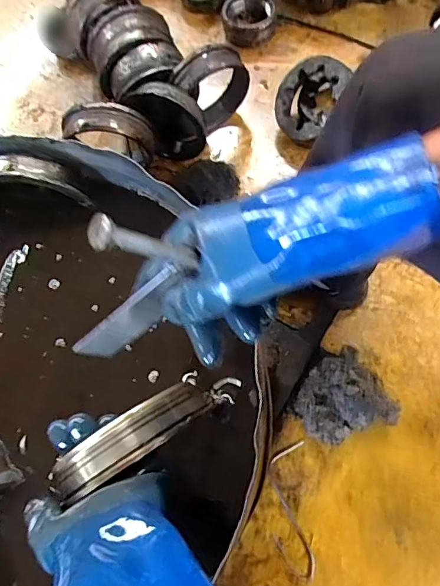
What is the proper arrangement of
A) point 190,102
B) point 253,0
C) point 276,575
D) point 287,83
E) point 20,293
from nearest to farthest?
point 20,293
point 276,575
point 190,102
point 287,83
point 253,0

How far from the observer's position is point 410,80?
382 millimetres

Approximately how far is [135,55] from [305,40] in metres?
0.475

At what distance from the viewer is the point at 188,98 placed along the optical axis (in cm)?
88.7

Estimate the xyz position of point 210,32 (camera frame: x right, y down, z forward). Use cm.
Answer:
(-2.3, -65.9, 117.6)

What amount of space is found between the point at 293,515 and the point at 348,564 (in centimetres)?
10.2

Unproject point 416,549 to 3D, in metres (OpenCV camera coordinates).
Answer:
(0.298, 0.388, 0.705)

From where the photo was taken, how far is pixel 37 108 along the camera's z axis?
110.9 centimetres

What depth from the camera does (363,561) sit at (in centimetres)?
70.0

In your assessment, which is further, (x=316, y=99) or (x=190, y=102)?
(x=316, y=99)

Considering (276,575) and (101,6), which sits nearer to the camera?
(276,575)

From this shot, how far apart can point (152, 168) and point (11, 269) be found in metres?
0.543

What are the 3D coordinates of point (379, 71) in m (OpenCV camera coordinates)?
(0.132, -0.183, 0.386)

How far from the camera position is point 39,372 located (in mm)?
508

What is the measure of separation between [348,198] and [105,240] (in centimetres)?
13.4

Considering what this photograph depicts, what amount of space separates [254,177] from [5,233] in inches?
22.77

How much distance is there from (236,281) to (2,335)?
35.7cm

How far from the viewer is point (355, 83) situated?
420mm

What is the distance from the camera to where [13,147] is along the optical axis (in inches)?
21.54

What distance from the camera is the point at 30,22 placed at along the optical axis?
119.9cm

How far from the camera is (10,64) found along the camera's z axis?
1.152m

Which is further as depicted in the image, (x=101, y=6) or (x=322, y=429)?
(x=101, y=6)

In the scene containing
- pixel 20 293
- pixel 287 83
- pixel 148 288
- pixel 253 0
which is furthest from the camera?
pixel 253 0
